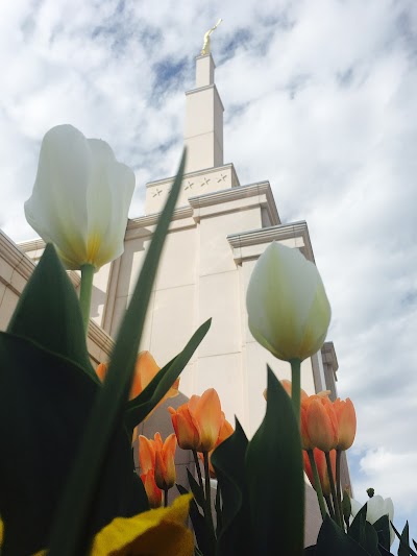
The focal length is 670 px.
Input: What's the as-the-crow-flies distance from the long green leaf near [108, 404] to the green leaf near [276, 476]? No need to be exact.
Output: 0.16 meters.
